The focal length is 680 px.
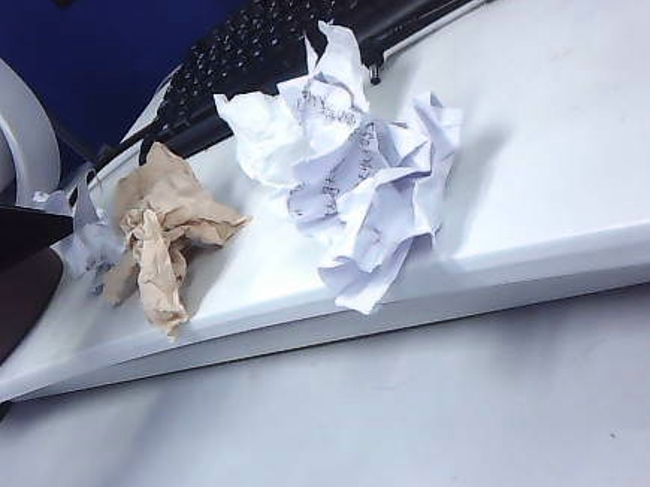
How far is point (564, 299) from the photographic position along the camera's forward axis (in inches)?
10.42

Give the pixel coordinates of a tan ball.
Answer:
[166,238]

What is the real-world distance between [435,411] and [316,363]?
0.08 meters

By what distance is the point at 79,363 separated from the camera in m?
0.41

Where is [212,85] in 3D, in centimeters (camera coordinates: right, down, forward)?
(-8.7, -12.2, 52.8)

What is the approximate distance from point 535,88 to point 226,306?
168 millimetres

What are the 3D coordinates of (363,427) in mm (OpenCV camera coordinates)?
(16, 78, 286)

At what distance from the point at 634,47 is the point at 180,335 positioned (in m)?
0.24

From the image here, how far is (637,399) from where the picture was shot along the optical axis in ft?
0.72

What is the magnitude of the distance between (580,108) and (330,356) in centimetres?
16.0

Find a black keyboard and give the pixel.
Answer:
(314, 15)

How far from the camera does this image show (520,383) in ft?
0.82

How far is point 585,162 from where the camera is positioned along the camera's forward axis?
0.738 ft

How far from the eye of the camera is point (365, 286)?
234 millimetres

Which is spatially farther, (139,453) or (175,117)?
(175,117)

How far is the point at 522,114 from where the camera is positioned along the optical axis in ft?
0.88

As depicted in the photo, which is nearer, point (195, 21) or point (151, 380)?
point (151, 380)

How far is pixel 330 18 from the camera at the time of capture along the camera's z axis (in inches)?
17.19

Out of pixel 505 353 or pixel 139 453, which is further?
pixel 139 453
